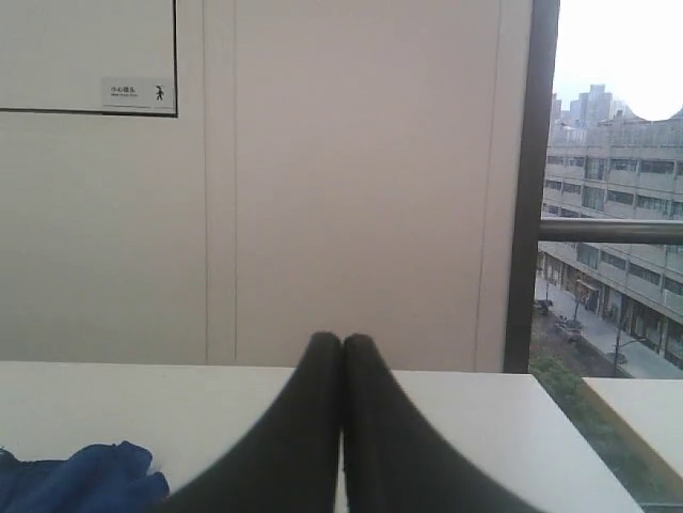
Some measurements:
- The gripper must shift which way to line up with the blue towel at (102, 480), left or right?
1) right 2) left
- 2)
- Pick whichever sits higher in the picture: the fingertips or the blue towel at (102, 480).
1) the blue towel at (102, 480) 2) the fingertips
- 2)
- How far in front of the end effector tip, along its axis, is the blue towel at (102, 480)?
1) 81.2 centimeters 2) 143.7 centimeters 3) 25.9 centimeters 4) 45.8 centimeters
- 3)
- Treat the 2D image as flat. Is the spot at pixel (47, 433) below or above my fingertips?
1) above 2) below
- 2)
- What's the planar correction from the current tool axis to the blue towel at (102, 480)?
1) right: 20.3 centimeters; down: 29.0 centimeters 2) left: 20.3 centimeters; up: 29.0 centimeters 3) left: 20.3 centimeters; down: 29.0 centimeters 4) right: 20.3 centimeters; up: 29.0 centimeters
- 3)
